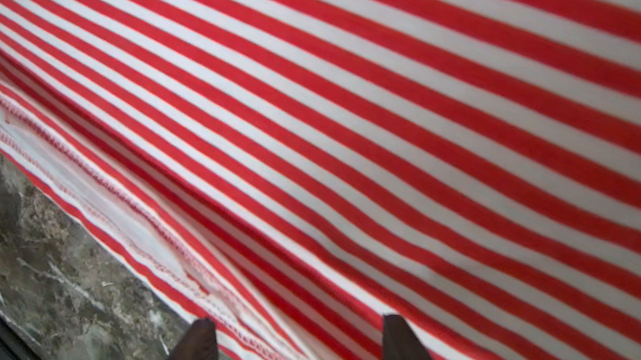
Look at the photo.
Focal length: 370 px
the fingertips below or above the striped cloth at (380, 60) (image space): Below
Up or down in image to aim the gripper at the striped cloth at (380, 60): Up
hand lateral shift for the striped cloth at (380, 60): 0.9 inches right
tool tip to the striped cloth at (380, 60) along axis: 1.2 inches
